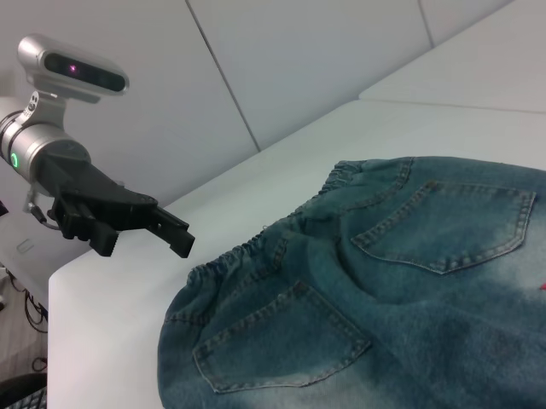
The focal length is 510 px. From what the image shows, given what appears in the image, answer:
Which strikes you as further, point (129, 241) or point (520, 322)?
point (129, 241)

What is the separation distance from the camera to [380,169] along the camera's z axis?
22.91 inches

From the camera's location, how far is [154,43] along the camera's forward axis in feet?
2.57

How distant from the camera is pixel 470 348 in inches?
11.78

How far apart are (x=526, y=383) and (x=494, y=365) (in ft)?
0.06

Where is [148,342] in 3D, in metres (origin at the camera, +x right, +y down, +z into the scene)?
(-0.128, 0.135, 0.510)

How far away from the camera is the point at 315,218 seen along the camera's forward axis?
548mm

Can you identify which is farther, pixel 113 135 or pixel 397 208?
pixel 113 135

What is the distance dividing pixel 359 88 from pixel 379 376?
0.70m

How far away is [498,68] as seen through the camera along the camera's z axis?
75.8 centimetres

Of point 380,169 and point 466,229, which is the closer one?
point 466,229

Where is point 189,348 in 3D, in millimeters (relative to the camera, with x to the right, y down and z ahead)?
(-77, 124, 450)

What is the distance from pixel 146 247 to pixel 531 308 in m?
0.54

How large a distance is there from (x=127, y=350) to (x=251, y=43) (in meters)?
0.53

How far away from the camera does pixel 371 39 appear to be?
91.9 centimetres

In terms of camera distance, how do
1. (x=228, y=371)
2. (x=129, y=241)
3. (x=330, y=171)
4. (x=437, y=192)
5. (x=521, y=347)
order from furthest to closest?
(x=129, y=241) > (x=330, y=171) > (x=437, y=192) > (x=228, y=371) > (x=521, y=347)

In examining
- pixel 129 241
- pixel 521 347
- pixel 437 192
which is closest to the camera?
pixel 521 347

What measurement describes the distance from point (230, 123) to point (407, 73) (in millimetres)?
330

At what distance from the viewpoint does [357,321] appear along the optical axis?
38.0 centimetres

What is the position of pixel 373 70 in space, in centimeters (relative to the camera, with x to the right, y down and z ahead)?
(17.2, -24.6, 94.2)

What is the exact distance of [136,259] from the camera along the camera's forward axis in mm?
717

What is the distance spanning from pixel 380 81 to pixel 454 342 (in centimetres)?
72.7

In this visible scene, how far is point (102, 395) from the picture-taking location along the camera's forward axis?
464 millimetres
